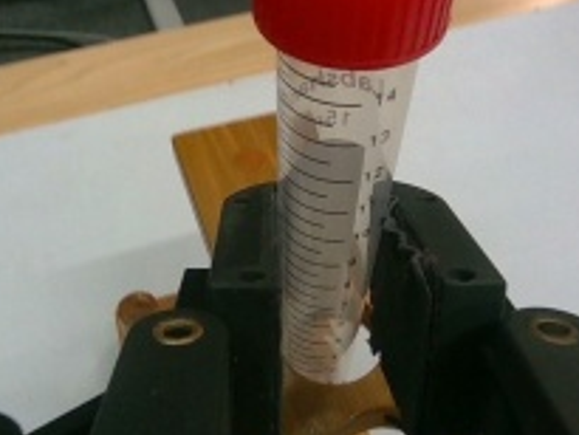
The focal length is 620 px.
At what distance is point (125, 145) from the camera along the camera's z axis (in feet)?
0.970

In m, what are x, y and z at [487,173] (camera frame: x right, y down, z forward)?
(0.090, -0.020, 0.283)

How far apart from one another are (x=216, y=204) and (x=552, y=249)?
16.2 cm

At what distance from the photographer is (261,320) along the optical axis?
0.077m

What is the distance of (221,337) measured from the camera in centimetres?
7.1

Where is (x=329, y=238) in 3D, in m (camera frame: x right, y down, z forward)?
(0.005, 0.003, 0.085)

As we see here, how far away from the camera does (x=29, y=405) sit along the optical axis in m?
0.207

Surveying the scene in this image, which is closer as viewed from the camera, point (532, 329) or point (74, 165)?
point (532, 329)

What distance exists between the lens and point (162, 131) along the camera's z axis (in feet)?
0.994

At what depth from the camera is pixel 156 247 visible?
253 millimetres

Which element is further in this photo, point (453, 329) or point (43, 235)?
point (43, 235)

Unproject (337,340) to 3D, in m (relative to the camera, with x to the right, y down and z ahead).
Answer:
(0.008, 0.020, 0.098)

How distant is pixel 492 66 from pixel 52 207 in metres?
0.242

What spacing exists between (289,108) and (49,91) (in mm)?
323

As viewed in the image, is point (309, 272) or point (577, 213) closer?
point (309, 272)

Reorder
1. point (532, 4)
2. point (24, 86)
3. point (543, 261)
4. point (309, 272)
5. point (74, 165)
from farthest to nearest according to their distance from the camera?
point (532, 4), point (24, 86), point (74, 165), point (543, 261), point (309, 272)

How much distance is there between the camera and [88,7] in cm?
159.8

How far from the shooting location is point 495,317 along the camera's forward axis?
0.076 m

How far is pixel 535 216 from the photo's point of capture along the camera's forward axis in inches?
10.46

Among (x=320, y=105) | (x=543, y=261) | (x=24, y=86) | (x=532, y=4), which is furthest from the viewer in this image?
(x=532, y=4)

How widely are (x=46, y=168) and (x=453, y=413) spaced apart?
0.250 metres

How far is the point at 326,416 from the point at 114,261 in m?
0.168

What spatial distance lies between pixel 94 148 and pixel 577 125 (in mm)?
238
